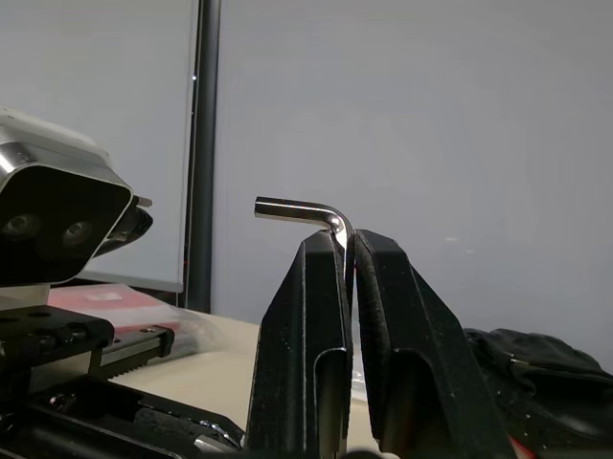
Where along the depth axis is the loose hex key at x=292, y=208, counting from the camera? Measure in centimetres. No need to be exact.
11

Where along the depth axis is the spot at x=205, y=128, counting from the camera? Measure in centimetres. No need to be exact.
85

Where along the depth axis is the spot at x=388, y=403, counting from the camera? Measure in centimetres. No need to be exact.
6

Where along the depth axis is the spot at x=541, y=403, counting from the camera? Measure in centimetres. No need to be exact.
38

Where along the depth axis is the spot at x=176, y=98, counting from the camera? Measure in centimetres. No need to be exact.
83

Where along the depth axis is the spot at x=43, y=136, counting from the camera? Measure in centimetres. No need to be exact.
10

